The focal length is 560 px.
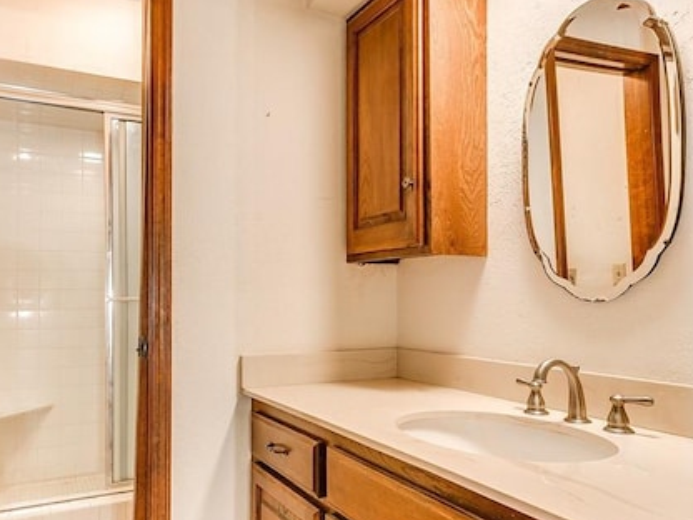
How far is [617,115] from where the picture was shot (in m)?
1.35

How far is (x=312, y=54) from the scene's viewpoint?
1984 millimetres

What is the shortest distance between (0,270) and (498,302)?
2.50 metres

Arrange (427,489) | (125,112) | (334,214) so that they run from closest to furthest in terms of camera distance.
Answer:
(427,489) → (334,214) → (125,112)

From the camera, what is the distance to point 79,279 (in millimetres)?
2980

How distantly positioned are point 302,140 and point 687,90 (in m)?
1.14

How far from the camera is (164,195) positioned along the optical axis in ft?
5.61

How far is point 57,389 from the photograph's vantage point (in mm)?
2884

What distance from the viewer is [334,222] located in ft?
6.53

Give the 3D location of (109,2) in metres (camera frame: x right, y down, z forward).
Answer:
(-1.07, -1.16, 2.55)

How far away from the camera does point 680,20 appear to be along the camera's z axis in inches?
48.1

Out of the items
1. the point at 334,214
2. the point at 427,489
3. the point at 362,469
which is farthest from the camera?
the point at 334,214

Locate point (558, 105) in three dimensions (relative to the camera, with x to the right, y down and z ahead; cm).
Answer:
(55, -40, 148)

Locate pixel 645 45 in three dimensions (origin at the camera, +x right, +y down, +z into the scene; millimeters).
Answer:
(656, -469, 1274)

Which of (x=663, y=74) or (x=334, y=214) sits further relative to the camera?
(x=334, y=214)

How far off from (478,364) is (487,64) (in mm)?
889

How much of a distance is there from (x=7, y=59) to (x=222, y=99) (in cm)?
118

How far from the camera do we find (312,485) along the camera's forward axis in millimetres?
1373

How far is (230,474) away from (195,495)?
0.40ft

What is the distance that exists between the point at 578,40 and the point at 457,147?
40 cm

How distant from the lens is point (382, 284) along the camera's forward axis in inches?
81.2

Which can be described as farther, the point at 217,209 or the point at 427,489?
the point at 217,209

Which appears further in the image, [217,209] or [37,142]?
[37,142]
